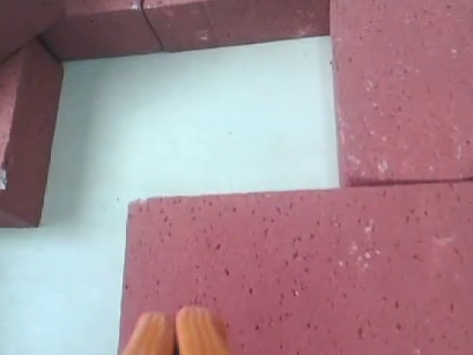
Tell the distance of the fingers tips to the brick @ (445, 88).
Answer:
~22.8cm
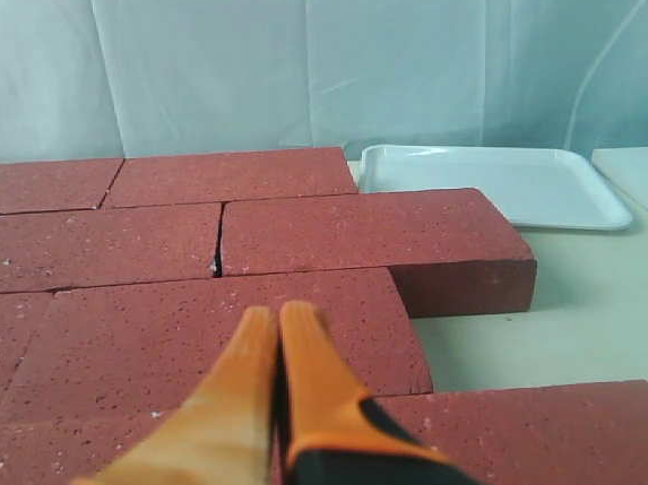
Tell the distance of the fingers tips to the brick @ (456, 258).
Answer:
~32.4cm
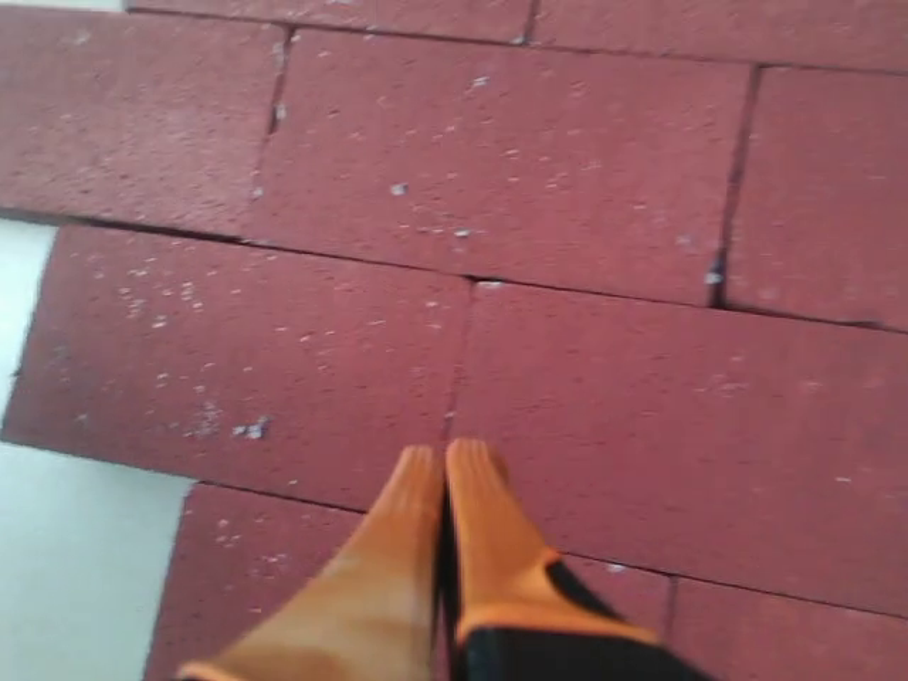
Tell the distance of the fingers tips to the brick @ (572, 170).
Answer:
~25.5cm
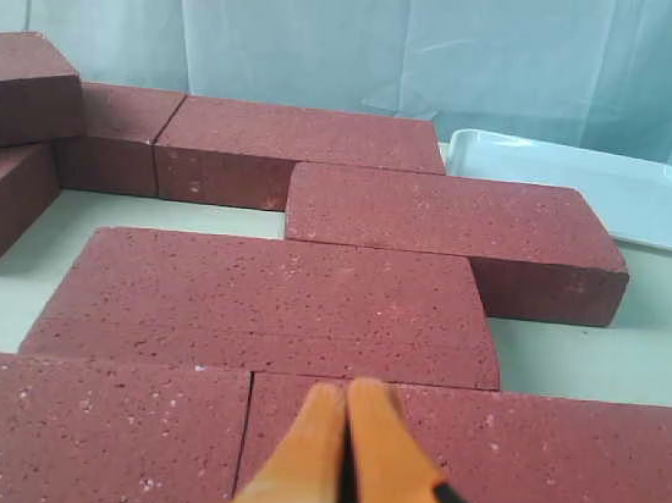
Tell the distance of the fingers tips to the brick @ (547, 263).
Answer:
~31.1cm
